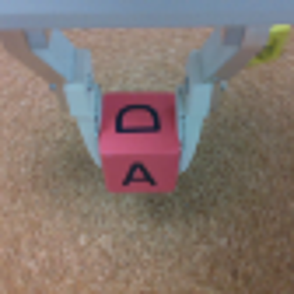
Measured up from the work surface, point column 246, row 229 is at zero inches.
